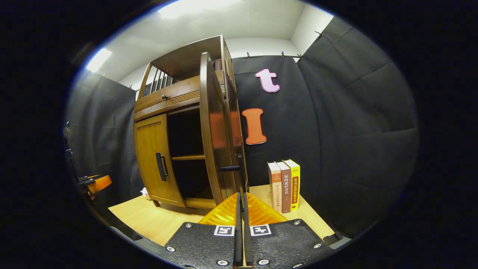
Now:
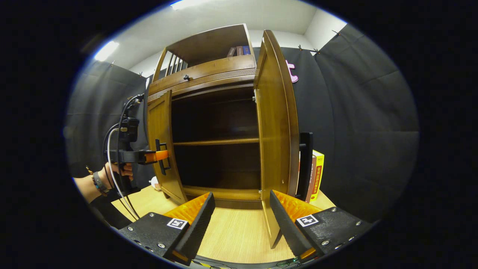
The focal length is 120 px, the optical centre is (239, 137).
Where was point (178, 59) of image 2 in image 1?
[163, 73]
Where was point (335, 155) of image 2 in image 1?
[321, 163]
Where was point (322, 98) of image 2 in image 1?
[304, 106]
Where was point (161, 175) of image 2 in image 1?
[148, 186]
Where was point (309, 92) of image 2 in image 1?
[291, 100]
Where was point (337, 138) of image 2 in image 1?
[323, 145]
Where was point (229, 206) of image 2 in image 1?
hidden
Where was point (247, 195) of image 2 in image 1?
hidden
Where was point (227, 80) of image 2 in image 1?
[199, 98]
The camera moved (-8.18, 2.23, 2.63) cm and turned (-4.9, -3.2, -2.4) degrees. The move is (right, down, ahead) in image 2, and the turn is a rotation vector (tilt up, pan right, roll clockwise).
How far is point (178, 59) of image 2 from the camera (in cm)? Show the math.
In image 1: (163, 73)
Lens distortion: too large to triangulate
Depth ≈ 69.4 cm
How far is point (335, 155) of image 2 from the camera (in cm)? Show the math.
In image 1: (321, 163)
Lens distortion: too large to triangulate
Depth ≈ 74.1 cm
